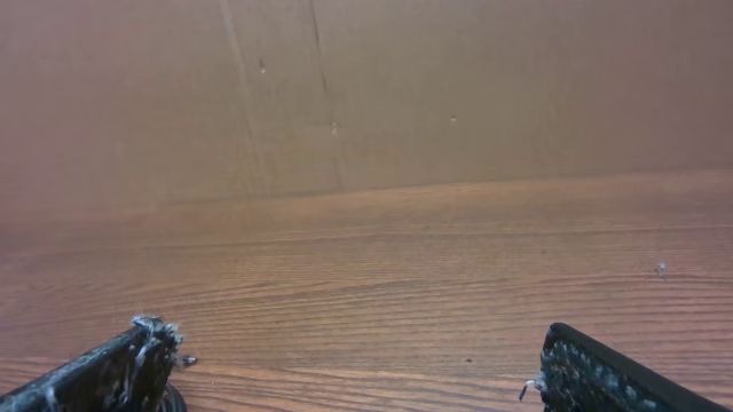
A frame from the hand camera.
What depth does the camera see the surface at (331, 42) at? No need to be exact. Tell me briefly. The surface at (331, 42) lies at roughly 22 in from the camera.
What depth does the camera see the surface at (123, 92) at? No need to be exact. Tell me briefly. The surface at (123, 92) lies at roughly 26 in from the camera.
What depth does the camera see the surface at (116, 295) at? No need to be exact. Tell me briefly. The surface at (116, 295) lies at roughly 18 in from the camera.
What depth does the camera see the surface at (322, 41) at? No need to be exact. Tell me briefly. The surface at (322, 41) lies at roughly 22 in from the camera.
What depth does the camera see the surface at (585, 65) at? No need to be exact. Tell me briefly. The surface at (585, 65) lies at roughly 20 in from the camera.
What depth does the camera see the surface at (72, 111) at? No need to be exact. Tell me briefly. The surface at (72, 111) lies at roughly 27 in from the camera.
